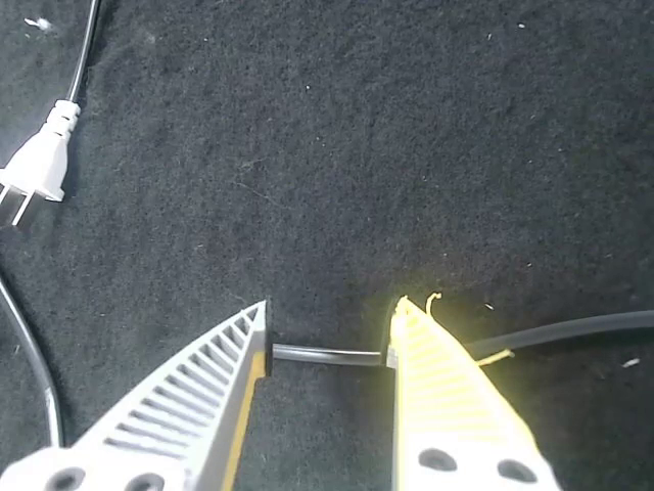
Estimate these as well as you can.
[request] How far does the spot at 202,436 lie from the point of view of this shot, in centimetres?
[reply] 8.0 cm
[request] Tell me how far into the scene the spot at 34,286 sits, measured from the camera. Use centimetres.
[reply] 17.3 cm
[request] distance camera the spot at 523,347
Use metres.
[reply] 0.133 m
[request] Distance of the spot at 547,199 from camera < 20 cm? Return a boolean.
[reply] True
